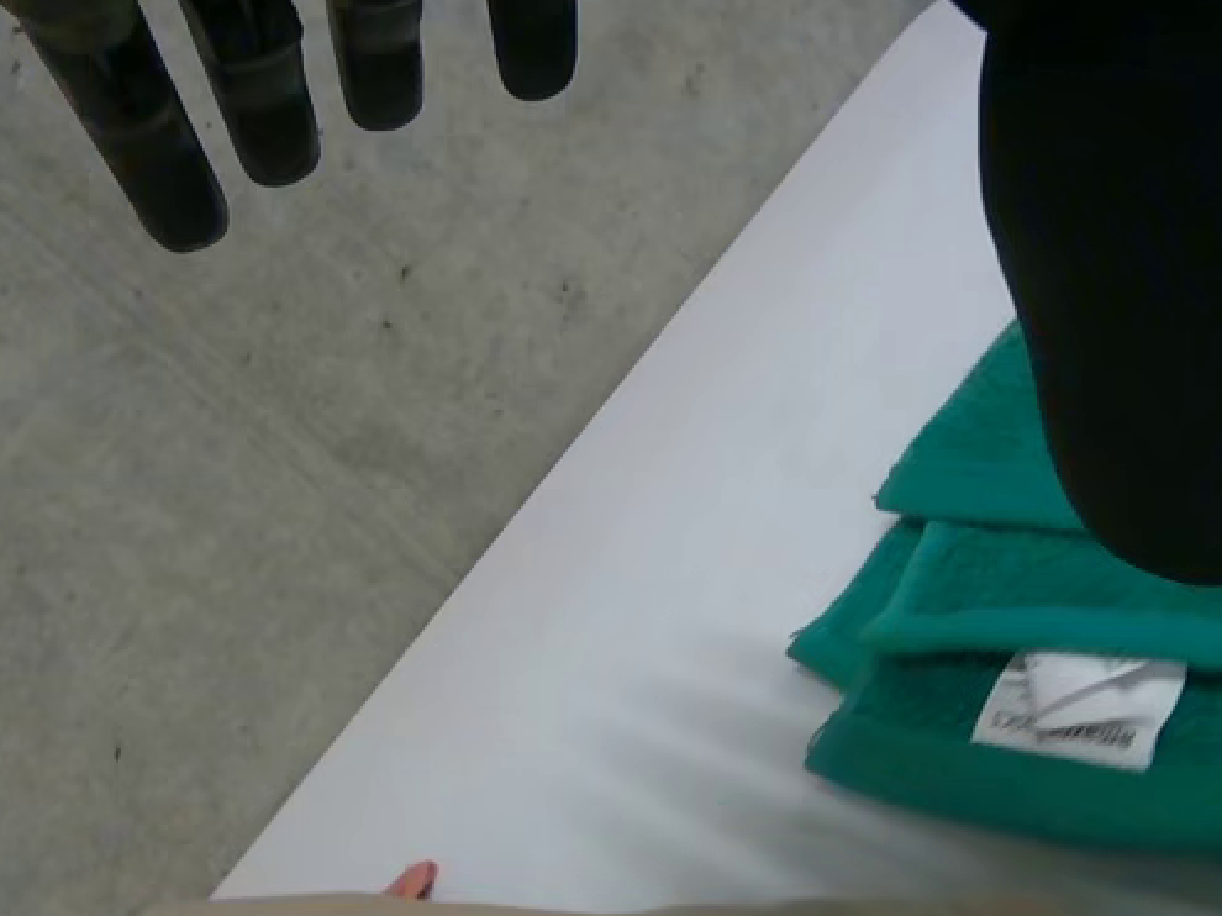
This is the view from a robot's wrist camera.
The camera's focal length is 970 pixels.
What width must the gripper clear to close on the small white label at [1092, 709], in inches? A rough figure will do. about 1 in
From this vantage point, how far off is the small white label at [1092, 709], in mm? about 231 mm
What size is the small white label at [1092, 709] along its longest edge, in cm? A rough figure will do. about 4 cm
